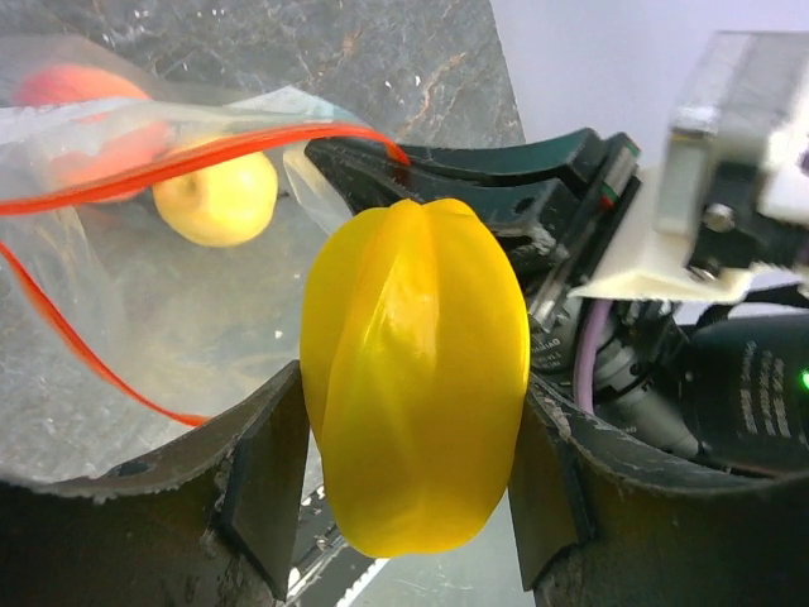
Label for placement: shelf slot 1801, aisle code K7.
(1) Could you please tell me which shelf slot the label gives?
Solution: Slot 1801
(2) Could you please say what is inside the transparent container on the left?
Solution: A round yellow fruit-like item and a pinkish-red one are in the clear bag.
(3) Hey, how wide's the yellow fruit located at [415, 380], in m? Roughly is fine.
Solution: 0.05 meters.
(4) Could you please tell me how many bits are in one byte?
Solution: Eight bits
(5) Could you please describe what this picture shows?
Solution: A dark gripper holds a shiny yellow, ridged, fruit-like object above a grey stone-patterned surface, with a clear bag holding more fruit-like items and another robot arm nearby.
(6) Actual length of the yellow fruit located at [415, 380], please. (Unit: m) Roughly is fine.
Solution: 0.09 meters.
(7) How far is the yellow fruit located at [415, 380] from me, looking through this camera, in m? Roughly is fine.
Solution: 0.11 meters.
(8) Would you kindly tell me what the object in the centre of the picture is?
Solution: A glossy yellow, ridged, starfruit-like item
